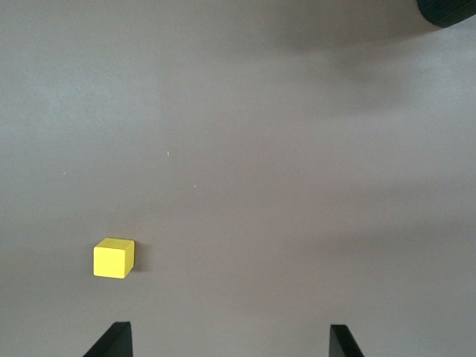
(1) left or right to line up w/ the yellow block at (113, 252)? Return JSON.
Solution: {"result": "left"}
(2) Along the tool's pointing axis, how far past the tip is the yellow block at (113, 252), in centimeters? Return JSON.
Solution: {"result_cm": 36.4}
